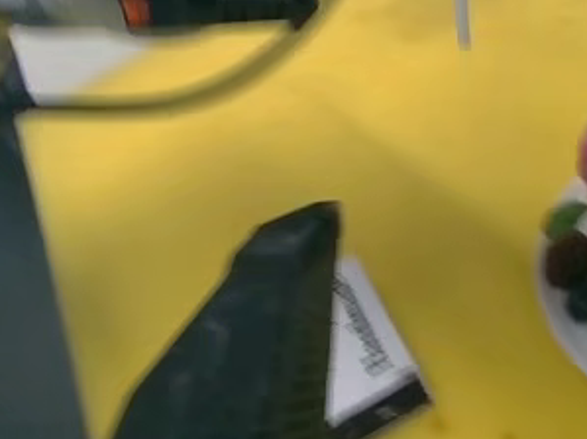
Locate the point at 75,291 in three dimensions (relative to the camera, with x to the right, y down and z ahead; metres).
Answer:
(-0.098, 0.032, 0.375)

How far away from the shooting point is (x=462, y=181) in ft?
1.024

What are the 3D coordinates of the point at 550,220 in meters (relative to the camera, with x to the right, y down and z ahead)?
(0.091, 0.001, 0.261)

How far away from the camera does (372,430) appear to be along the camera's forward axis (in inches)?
10.11

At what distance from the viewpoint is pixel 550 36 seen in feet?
1.148

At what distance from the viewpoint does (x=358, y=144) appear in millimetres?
356

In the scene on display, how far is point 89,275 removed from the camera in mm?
378

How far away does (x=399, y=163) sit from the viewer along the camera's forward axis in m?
0.335

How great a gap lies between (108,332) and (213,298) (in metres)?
0.280

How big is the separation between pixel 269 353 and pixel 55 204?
0.381 meters

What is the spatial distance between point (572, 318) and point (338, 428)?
0.084m

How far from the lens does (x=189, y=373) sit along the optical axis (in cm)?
6.9

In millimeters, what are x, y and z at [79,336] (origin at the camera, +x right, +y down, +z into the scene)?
(-90, 49, 353)

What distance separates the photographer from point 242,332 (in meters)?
0.071

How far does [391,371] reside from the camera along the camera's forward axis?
10.22 inches
